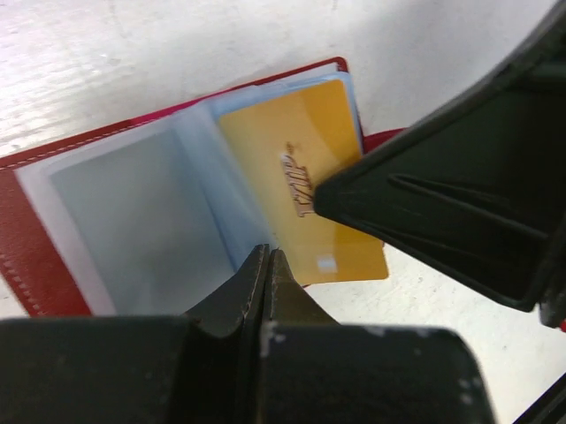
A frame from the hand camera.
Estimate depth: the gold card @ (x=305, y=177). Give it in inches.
5.6 in

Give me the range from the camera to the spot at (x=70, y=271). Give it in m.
0.137 m

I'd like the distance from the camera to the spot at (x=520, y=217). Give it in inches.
3.8 in

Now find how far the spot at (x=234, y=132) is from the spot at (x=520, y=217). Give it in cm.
10.2 cm

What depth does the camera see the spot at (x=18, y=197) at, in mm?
125 mm

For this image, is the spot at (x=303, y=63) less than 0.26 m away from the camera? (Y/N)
Y

